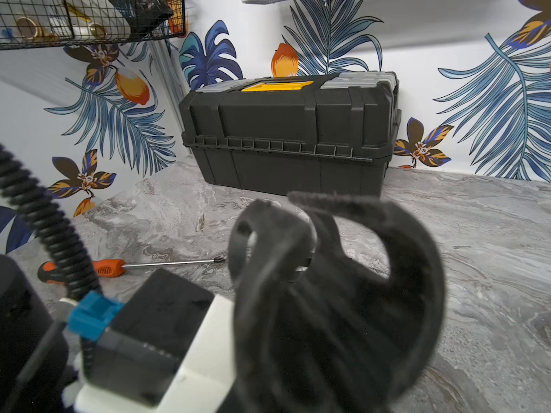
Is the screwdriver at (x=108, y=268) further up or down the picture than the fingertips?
In the picture, the screwdriver at (x=108, y=268) appears further up.
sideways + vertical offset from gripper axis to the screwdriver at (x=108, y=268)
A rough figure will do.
You'd move 0.28 metres to the left and 0.14 metres down.
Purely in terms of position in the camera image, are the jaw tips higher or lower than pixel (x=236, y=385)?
The jaw tips are higher in the camera image.
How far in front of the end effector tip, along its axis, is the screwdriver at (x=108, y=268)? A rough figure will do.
0.19 metres in the pointing direction.
